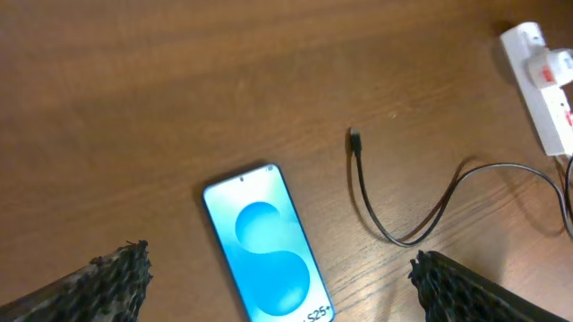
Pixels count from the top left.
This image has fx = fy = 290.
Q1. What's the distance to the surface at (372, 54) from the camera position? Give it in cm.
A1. Depth: 34.8 cm.

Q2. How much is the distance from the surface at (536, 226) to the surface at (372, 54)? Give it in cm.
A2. Just about 34.4 cm.

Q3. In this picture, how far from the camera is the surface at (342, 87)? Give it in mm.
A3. The camera is 324 mm from the surface at (342, 87).

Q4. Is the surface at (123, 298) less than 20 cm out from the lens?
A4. Yes

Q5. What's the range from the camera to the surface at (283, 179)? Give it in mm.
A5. The surface at (283, 179) sits about 272 mm away.

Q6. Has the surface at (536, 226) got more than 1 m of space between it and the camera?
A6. No

